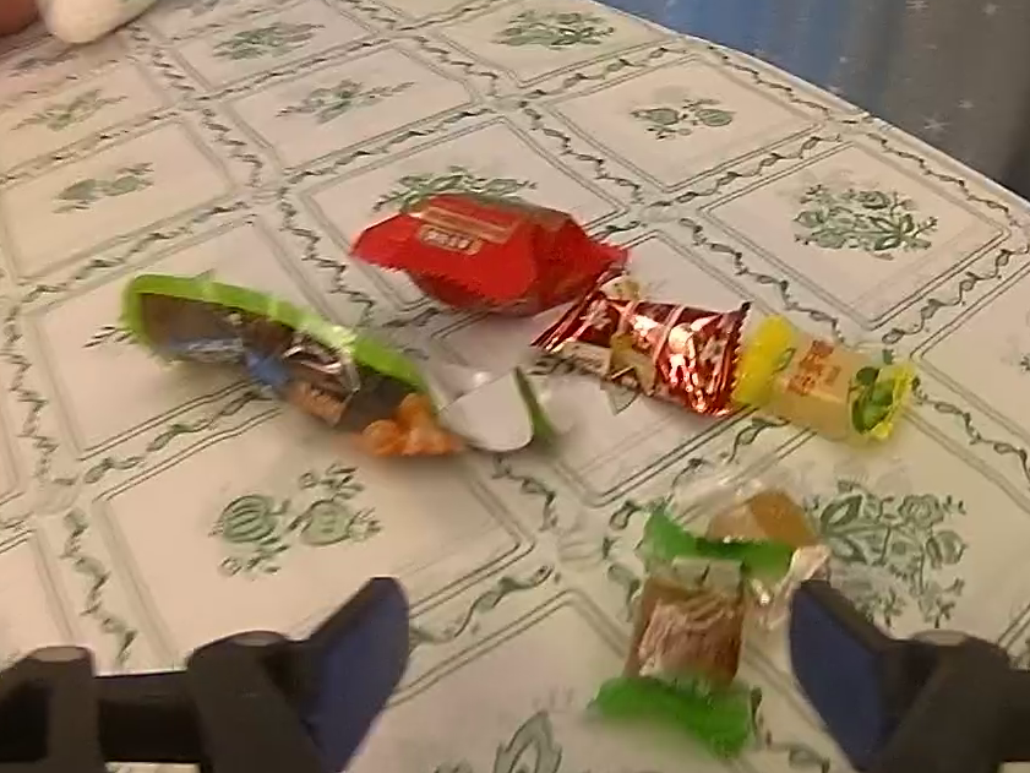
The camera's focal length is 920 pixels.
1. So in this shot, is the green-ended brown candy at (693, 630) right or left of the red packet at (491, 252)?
Right.
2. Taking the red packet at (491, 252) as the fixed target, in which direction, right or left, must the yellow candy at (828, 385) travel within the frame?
Left.
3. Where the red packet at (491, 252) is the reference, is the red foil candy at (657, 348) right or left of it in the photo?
Right.
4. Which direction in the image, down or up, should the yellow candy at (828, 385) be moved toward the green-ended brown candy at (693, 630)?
Down.
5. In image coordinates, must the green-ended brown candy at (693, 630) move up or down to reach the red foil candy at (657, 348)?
Up.
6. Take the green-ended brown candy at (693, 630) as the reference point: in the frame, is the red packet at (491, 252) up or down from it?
Up.
